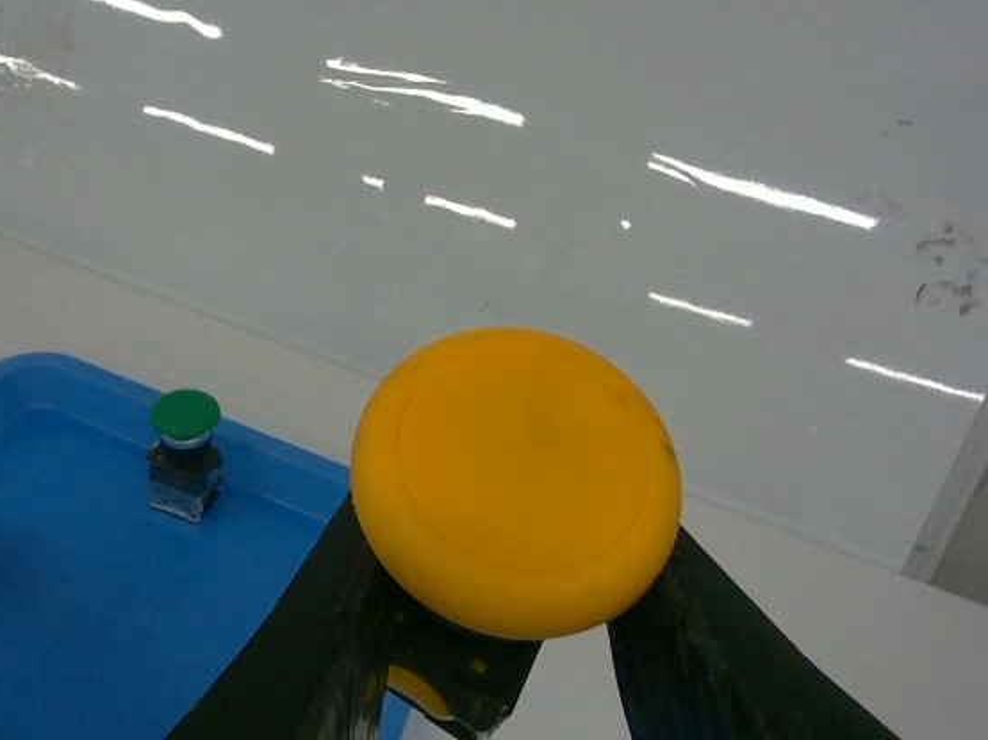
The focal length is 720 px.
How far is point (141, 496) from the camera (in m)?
0.43
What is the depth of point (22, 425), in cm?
46.2
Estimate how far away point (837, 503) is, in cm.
53.3
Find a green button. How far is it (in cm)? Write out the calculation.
Pixel: (186, 414)
Edge pixels: (150, 415), (220, 415)
Size in the image = 220 − 150 = 70 px
Physical size ≈ 3.6 cm
Distance from the camera = focal length × physical size ÷ size in the image = 720 × 3.6 ÷ 70 = 37.0 cm
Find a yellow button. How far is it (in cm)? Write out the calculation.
Pixel: (514, 468)
Edge pixels: (352, 483), (678, 483)
Size in the image = 678 − 352 = 326 px
Physical size ≈ 3.5 cm
Distance from the camera = focal length × physical size ÷ size in the image = 720 × 3.5 ÷ 326 = 7.7 cm
